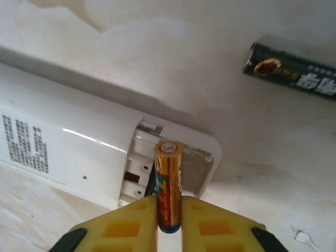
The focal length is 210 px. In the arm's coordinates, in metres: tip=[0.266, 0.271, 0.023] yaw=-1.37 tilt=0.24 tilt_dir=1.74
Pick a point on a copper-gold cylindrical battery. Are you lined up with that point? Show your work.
Copper-gold cylindrical battery: at (168, 184)
Going straight down, the gripper lands at: (169, 206)
Error right in the picture ≈ 0.001 m
Error up in the picture ≈ 0.022 m
Picture right, in the arm's axes = (cos(yaw), sin(yaw)) = (cos(-1.37), sin(-1.37)) = (0.199, -0.980)
Picture up, in the arm's axes = (-sin(yaw), cos(yaw)) = (0.980, 0.199)
Move = error right × picture right + error up × picture up = 0.001 × (0.199, -0.980) + 0.022 × (0.980, 0.199) = (0.022, 0.003) m
New position = tip + move = (0.266, 0.271) + (0.022, 0.003) = (0.288, 0.274) m
Distance to move = √(0.022² + 0.003²) = 0.022 m
Lined up (within 0.02 m)? 0.022 ≥ 0.02, so no
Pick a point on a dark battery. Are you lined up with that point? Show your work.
Dark battery: at (294, 71)
Going straight down, the gripper lands at: (169, 206)
Error right in the picture ≈ 0.038 m
Error up in the picture ≈ 0.061 m
Picture right, in the arm's axes = (cos(yaw), sin(yaw)) = (cos(-1.37), sin(-1.37)) = (0.199, -0.980)
Picture up, in the arm's axes = (-sin(yaw), cos(yaw)) = (0.980, 0.199)
Move = error right × picture right + error up × picture up = 0.038 × (0.199, -0.980) + 0.061 × (0.980, 0.199) = (0.067, -0.025) m
New position = tip + move = (0.266, 0.271) + (0.067, -0.025) = (0.333, 0.246) m
Distance to move = √(0.067² + (-0.025)²) = 0.072 m
Lined up (within 0.02 m)? 0.072 ≥ 0.02, so no
